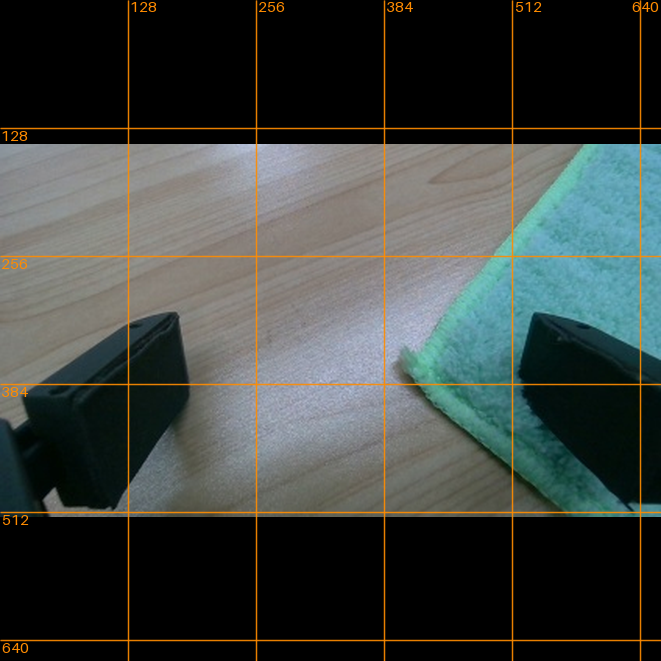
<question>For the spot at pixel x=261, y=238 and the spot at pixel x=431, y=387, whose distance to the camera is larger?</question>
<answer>spot at pixel x=261, y=238</answer>
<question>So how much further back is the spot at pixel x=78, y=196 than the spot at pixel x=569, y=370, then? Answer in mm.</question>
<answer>52</answer>
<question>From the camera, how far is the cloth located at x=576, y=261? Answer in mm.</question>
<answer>101</answer>
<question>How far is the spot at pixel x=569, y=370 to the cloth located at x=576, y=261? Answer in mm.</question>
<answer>47</answer>
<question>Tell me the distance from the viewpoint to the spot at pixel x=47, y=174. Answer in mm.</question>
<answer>127</answer>
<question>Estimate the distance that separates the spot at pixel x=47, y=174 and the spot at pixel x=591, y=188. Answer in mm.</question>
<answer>205</answer>
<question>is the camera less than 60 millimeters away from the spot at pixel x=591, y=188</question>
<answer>No</answer>
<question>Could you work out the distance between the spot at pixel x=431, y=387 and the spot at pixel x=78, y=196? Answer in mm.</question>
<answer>140</answer>
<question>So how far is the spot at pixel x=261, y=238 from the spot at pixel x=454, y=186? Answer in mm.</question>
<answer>75</answer>
